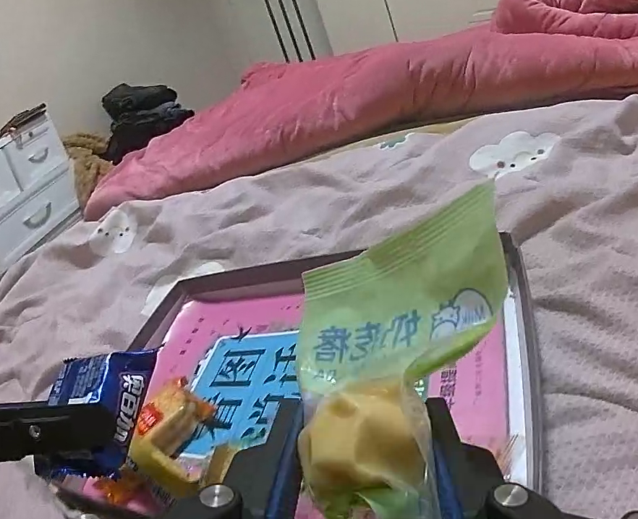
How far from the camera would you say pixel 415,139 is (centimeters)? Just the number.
51.8
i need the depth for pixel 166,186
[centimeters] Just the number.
74.1
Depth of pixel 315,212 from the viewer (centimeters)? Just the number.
46.5
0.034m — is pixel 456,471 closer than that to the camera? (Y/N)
N
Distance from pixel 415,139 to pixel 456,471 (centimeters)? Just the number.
48.6
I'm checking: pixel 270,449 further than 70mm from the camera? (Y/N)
Y
